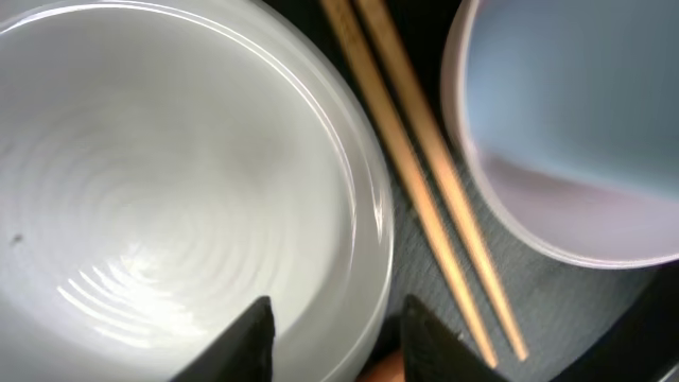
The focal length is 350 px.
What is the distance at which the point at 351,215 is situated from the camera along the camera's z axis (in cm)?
14.3

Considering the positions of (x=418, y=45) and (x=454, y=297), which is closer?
(x=418, y=45)

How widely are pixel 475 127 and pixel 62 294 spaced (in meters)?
0.189

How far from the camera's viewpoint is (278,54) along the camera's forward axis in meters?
0.126

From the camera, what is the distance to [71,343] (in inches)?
5.98

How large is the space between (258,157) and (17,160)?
9.0 centimetres

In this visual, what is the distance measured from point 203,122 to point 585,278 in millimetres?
191

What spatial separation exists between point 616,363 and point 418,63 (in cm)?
19.2

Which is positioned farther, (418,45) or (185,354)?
(185,354)

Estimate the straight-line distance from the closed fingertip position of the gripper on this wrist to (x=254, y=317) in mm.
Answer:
26

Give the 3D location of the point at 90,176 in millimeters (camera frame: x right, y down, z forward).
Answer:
(-98, -6, 134)

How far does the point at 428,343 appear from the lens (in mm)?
68

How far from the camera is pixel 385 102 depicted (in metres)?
0.135

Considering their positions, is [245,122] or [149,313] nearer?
[245,122]

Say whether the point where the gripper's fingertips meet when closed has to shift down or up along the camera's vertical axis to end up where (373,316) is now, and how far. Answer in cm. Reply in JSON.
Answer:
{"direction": "down", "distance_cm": 2.5}

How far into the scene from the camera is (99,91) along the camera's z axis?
125 millimetres

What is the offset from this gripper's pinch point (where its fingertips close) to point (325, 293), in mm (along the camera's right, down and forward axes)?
(-6, 12, 59)

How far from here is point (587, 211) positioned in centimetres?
12.4

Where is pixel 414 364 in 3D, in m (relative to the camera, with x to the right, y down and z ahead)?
(0.018, 0.041, 0.081)

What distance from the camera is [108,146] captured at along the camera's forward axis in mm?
132

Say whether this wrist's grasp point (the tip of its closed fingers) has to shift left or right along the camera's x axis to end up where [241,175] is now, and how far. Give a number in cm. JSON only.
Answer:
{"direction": "left", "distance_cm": 3.9}

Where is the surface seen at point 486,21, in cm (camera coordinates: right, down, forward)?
(5.5, -6.4, 12.9)

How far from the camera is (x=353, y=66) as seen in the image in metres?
0.131

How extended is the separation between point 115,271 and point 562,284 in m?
0.208

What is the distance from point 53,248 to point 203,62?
0.100 meters
